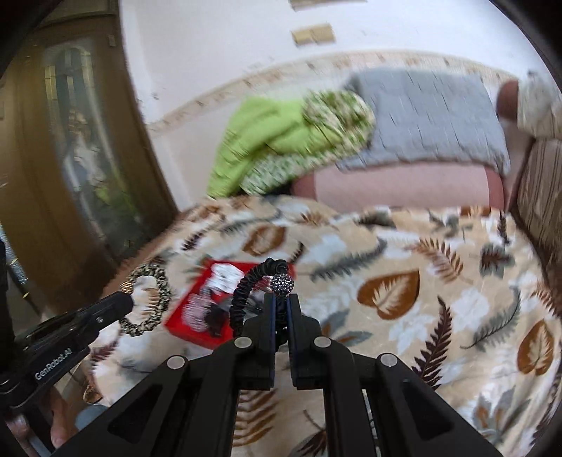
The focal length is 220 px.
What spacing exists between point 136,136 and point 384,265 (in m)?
1.36

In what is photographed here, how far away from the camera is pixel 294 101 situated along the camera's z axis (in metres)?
0.70

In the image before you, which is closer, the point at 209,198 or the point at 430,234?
the point at 430,234

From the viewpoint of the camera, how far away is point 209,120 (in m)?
0.95

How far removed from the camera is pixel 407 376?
55 millimetres

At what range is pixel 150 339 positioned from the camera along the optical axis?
0.40m

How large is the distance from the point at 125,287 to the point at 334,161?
0.67 metres

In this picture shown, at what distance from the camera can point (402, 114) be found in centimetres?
50.9

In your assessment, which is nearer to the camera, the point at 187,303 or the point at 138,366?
the point at 138,366

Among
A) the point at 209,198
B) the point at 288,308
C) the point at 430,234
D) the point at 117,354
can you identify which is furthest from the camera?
the point at 209,198

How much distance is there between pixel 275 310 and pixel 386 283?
395mm

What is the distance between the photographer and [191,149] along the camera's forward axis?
110.0 cm

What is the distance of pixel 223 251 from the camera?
663 mm

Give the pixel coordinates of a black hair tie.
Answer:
[242,298]

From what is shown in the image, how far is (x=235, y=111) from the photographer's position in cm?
82.6

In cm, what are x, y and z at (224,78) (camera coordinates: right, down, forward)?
(-25.3, -79.8, 79.5)

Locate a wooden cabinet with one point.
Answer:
(70,175)

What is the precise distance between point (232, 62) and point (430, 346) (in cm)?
123.2

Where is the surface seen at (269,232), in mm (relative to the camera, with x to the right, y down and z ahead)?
(-22, -31, 635)
